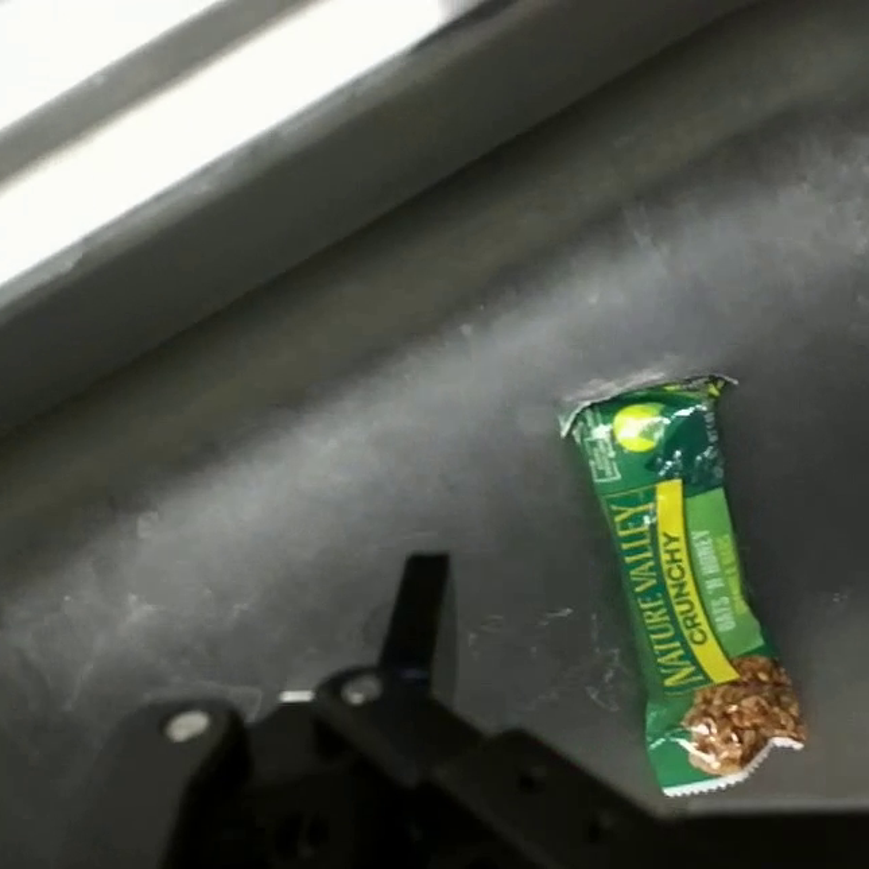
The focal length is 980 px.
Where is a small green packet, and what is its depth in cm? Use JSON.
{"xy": [718, 689], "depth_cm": 30.1}
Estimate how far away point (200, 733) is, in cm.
10.5
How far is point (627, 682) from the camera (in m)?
0.32
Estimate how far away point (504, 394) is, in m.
0.30
